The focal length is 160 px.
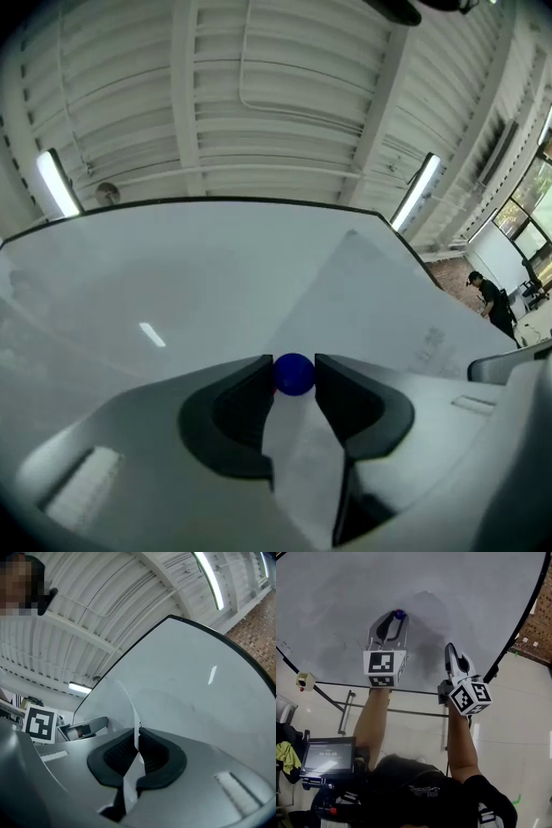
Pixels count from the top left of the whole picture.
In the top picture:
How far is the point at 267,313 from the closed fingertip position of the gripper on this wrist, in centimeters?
7.1

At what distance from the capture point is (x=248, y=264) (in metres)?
0.21

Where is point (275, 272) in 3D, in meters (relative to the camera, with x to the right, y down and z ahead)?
(-0.001, -0.005, 0.211)

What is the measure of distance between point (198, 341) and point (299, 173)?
1.59 meters

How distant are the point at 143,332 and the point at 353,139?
5.998 feet

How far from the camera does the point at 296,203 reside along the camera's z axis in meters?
0.33

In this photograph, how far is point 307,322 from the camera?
0.17 m

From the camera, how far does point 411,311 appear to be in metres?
0.21

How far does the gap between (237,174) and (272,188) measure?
35.0cm

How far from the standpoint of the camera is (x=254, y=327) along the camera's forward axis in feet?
0.53

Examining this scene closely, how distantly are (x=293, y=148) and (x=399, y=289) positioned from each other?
4.675ft

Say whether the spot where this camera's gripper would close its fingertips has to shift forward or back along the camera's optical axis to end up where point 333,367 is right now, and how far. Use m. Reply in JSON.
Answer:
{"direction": "back", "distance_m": 0.033}

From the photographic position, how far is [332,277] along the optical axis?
224 millimetres

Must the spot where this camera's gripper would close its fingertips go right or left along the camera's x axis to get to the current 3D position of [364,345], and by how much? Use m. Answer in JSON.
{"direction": "right", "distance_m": 0.087}

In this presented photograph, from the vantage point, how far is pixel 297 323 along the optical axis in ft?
0.56

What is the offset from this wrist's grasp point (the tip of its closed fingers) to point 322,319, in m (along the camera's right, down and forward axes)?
(0.036, -0.002, 0.071)

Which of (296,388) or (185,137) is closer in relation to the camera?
(296,388)

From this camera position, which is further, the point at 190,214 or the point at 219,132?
the point at 219,132

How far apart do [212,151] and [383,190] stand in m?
1.87

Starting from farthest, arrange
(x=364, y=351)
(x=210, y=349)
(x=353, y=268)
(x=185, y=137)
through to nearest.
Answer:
1. (x=185, y=137)
2. (x=353, y=268)
3. (x=364, y=351)
4. (x=210, y=349)

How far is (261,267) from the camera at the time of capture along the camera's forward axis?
0.695ft

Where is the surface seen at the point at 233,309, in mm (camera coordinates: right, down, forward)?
(-45, 36, 168)

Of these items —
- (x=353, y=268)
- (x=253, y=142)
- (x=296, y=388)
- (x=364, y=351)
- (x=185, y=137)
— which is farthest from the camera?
(x=253, y=142)

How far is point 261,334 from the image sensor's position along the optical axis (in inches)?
6.21

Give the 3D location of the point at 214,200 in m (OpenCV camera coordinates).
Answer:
(-0.116, -0.141, 0.284)

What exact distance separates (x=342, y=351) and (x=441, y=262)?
4529 millimetres

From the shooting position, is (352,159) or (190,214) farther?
(352,159)
